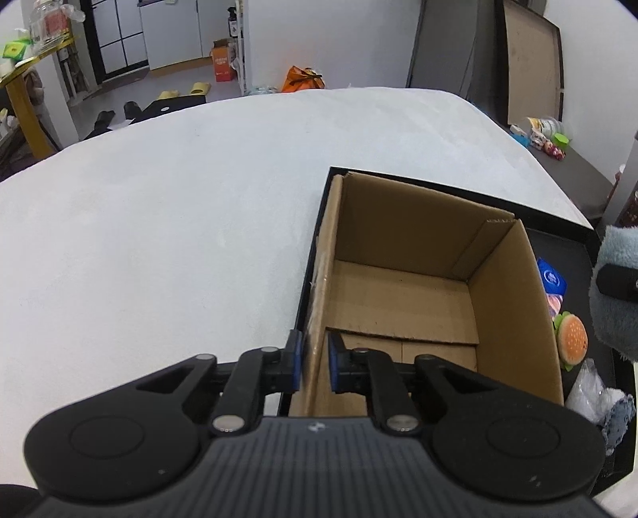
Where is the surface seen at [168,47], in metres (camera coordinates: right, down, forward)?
(-1.104, -1.641, 1.574)

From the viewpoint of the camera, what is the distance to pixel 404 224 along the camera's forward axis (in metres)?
0.202

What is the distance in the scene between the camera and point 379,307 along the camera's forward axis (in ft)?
0.719

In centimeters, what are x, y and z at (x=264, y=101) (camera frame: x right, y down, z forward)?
(-8.9, -28.5, 45.5)

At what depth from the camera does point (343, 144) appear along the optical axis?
0.374m

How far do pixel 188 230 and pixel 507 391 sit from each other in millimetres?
288

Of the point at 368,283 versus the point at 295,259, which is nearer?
the point at 368,283

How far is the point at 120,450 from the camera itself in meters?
0.042

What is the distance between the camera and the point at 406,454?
49 mm

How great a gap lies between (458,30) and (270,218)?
127.1cm

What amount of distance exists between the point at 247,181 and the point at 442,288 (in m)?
0.233

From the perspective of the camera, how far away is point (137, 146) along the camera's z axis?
0.378m

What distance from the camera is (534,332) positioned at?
0.449ft

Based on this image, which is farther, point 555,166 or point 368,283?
point 555,166

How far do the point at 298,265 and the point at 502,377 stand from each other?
7.25 inches

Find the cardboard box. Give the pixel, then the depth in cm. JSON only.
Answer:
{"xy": [403, 295], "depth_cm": 22.6}

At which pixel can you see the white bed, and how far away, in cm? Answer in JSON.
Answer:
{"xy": [160, 219], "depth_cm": 28.7}

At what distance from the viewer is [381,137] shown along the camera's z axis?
392 millimetres

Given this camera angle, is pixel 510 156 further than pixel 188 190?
Yes

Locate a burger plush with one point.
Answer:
[572,339]
